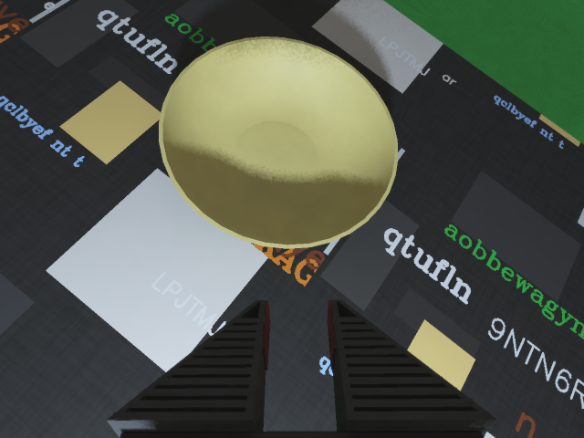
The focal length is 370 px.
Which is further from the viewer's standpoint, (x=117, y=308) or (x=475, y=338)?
(x=475, y=338)

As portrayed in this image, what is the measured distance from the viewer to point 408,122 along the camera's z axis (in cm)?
38.5

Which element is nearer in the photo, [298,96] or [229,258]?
[229,258]

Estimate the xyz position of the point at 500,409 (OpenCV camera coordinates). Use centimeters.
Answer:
(17.2, 15.7, 30.5)

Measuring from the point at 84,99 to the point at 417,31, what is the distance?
36.5 cm

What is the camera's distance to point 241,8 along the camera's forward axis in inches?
15.58

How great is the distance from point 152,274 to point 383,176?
0.204 meters

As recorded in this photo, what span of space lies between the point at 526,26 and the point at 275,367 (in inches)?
85.95

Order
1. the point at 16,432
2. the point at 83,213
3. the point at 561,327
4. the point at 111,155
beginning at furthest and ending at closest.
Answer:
the point at 561,327 → the point at 111,155 → the point at 83,213 → the point at 16,432

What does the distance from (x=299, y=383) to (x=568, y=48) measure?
2.248 metres

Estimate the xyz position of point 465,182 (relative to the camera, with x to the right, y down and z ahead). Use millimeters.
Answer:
(176, -36, 373)

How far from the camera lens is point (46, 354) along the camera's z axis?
26.1cm

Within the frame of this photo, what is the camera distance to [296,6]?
1.347 feet

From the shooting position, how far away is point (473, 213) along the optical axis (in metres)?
0.362

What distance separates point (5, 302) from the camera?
0.875 ft

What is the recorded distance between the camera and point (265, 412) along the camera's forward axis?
0.273m

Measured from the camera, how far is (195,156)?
311mm
